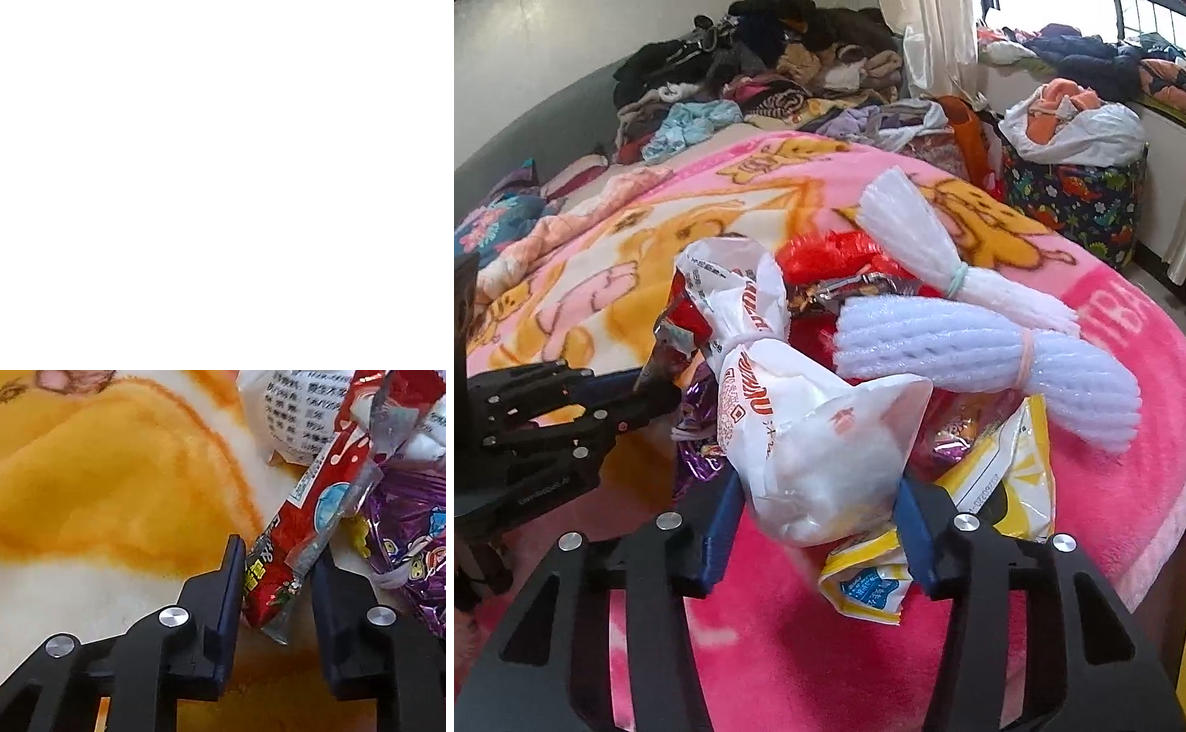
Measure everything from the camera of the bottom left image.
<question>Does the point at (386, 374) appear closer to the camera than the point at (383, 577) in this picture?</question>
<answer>Yes.</answer>
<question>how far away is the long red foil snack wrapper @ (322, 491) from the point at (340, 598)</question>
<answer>0.031 m.</answer>
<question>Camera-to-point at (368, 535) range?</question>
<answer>0.118 m.</answer>
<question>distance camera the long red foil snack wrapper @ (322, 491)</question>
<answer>0.100 m.</answer>
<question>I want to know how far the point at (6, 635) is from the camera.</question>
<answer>0.124 m.</answer>
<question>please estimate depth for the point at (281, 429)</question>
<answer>0.126 m.</answer>
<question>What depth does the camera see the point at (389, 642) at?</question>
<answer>0.072 m.</answer>
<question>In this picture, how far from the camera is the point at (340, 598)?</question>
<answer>0.087 m.</answer>
